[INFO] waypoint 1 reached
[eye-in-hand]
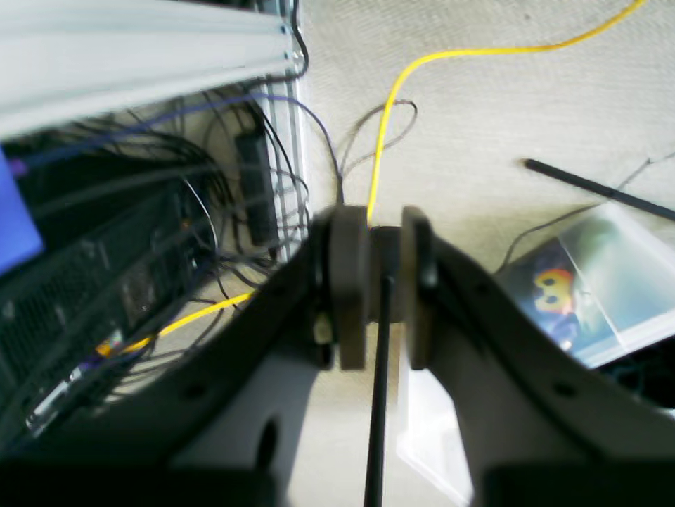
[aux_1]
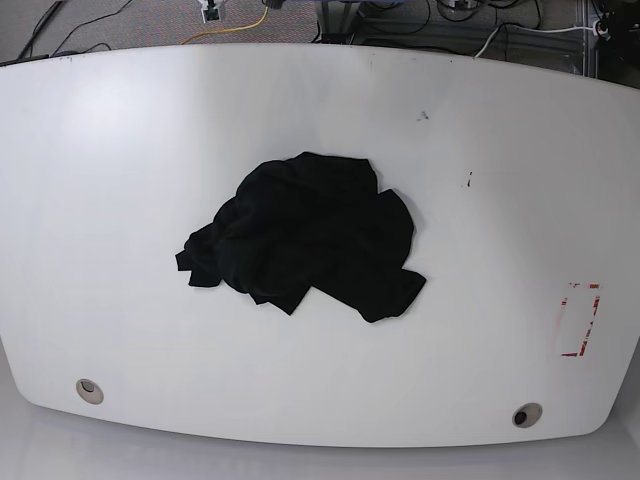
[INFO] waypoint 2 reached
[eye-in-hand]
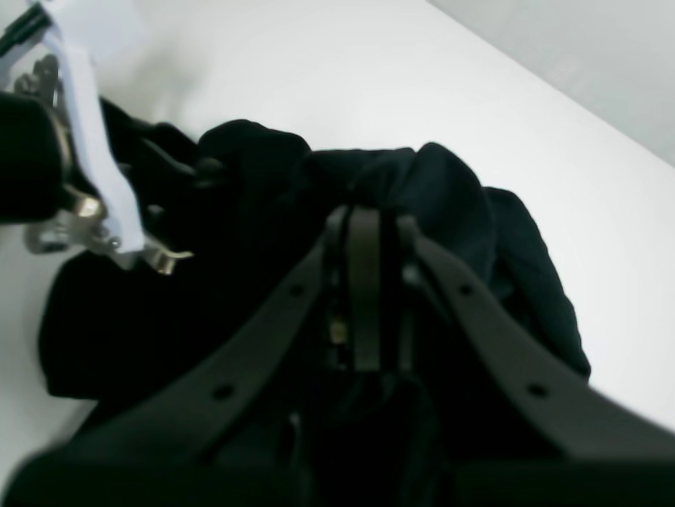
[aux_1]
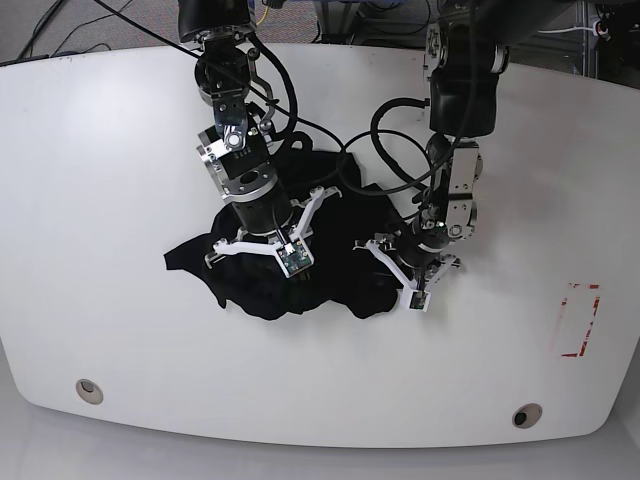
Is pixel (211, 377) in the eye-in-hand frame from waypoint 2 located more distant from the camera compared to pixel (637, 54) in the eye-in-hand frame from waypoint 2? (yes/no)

no

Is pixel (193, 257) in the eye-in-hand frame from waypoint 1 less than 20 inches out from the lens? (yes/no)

no

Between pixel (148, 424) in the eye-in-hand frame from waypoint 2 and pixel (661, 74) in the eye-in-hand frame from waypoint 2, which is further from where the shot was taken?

pixel (661, 74) in the eye-in-hand frame from waypoint 2

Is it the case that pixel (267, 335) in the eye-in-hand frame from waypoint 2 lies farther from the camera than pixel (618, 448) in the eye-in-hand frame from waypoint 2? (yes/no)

yes

